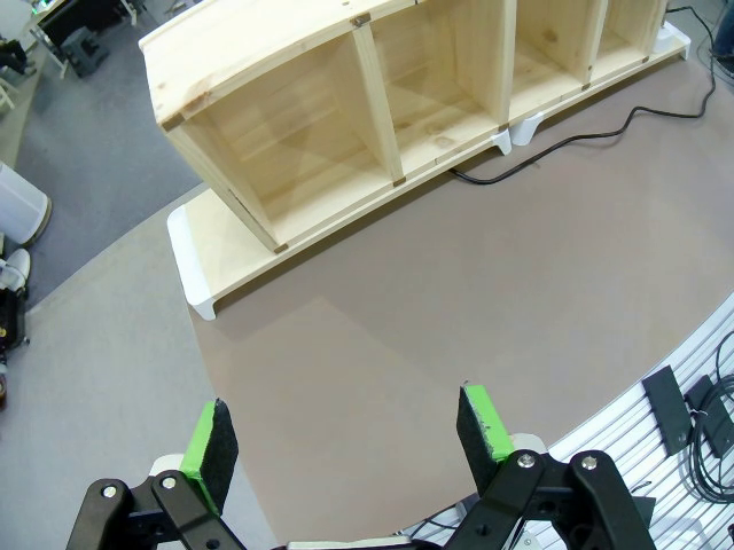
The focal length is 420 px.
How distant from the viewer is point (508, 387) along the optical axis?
0.50 metres

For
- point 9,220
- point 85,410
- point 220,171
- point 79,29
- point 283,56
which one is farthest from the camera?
point 79,29

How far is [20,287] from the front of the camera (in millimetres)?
1882

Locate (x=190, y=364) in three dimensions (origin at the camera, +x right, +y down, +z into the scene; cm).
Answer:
(-69.2, 33.2, 151.9)

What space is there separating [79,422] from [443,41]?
2.02 metres

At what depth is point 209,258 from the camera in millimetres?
601

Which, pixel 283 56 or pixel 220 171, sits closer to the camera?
pixel 283 56

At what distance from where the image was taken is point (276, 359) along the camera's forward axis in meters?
0.58

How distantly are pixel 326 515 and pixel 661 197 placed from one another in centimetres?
69.2

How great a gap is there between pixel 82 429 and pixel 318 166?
175.0 centimetres

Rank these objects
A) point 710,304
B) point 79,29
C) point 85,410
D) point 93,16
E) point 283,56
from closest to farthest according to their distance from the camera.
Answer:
1. point 283,56
2. point 710,304
3. point 85,410
4. point 79,29
5. point 93,16

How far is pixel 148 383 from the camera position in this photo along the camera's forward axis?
152.5 cm

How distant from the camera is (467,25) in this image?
1.564 ft

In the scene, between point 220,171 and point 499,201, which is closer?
point 220,171

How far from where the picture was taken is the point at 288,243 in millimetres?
570

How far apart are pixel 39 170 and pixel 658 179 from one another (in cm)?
350.2

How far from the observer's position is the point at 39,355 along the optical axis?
1711 millimetres

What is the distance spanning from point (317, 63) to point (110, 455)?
1.73 m

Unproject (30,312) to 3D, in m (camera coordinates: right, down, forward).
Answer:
(-1.946, 0.181, 1.840)

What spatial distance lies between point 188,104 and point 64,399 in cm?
195.7

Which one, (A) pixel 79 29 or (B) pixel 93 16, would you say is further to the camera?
(B) pixel 93 16

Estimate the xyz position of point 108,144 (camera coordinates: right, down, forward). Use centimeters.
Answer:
(-163.7, -86.4, 218.4)

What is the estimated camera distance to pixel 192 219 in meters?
0.64
